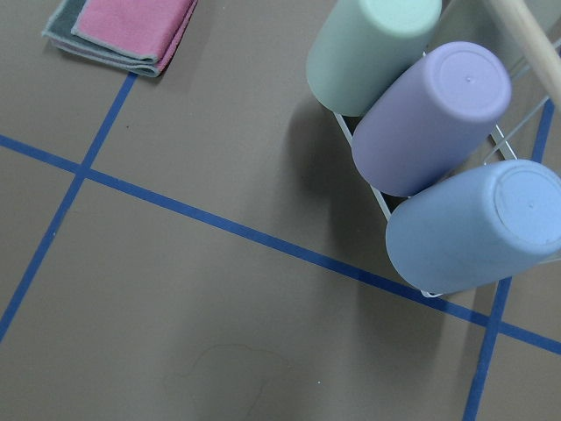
Guess how far pixel 162,321 is from the lens.

Approx. 357 mm.

I need to know which is nearer the camera, pixel 391,39 or pixel 479,337.

Pixel 391,39.

Where along the depth axis is pixel 87,394, counting from the camera?

Approx. 345 mm.

Say the depth of pixel 344,229.

Approx. 371 mm.

Based on this photo, what's the distance between pixel 162,321 and pixel 391,39?

Approx. 287 mm.

how far between pixel 166,322 and pixel 183,307

Approx. 19 mm.

Length of the straight line joining pixel 87,394 and pixel 344,229?

Approx. 265 mm.

